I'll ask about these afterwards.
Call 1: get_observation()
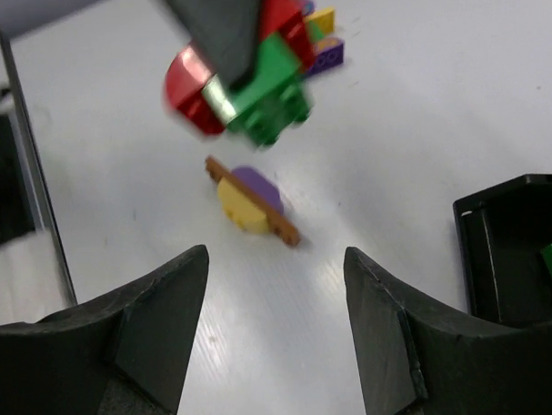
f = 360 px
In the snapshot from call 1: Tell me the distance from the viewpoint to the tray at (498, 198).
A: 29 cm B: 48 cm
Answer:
A
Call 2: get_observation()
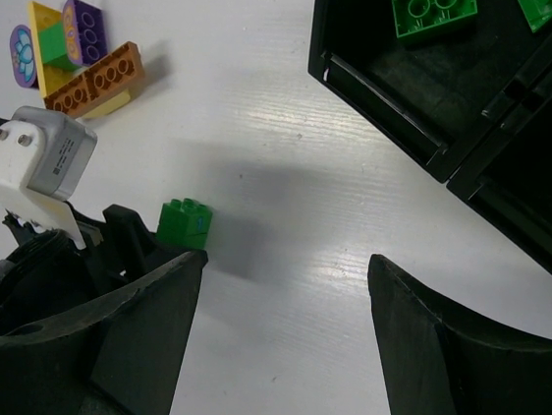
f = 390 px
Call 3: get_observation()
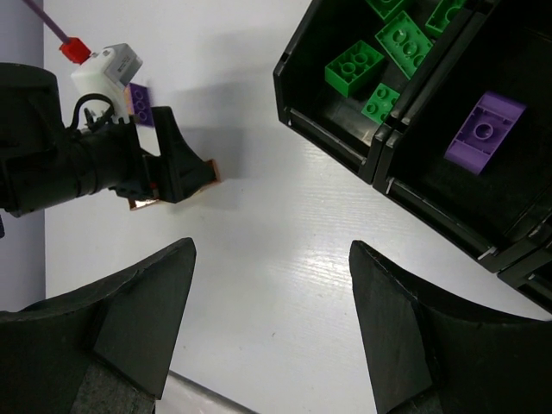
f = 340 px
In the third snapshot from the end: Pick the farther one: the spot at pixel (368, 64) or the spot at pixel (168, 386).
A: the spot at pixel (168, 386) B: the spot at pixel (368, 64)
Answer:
B
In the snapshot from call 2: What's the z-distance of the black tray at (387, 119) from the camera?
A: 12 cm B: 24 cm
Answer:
B
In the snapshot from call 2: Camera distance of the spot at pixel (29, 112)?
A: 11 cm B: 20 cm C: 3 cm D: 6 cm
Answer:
B
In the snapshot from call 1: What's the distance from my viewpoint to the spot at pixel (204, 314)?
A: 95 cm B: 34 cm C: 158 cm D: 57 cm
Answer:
B
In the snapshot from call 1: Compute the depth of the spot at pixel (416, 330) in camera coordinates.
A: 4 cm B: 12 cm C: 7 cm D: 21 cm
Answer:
C
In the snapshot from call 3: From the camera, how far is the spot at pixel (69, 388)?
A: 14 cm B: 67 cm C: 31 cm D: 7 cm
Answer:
D
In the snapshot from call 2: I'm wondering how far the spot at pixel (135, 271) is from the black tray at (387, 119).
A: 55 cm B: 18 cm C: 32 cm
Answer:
B
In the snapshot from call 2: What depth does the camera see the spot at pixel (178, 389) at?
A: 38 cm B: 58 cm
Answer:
A
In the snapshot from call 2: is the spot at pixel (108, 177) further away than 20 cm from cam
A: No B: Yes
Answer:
B
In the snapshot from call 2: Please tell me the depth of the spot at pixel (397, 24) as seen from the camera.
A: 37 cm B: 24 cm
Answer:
B
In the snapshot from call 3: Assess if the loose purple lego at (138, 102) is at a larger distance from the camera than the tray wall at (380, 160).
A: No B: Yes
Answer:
B
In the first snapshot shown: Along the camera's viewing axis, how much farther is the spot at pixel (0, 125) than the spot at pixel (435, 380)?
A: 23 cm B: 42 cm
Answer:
B
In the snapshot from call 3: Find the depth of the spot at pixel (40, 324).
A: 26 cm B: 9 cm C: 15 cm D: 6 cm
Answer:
D
